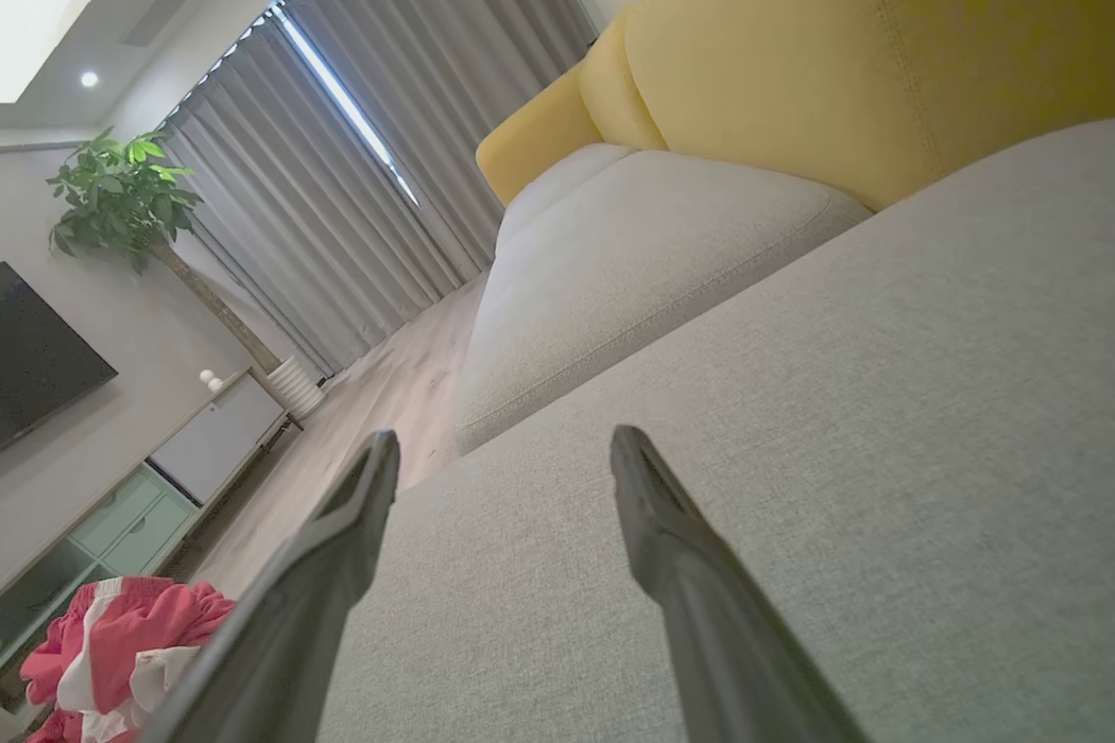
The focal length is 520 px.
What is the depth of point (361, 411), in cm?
263.6
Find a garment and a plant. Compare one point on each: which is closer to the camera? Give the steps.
Garment: pixel (125, 642), depth ≈ 37.8 cm
Plant: pixel (125, 196), depth ≈ 281.4 cm
Depths: 37.8 < 281.4
Closer to the camera: garment
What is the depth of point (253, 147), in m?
3.494
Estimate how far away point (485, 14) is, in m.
3.086
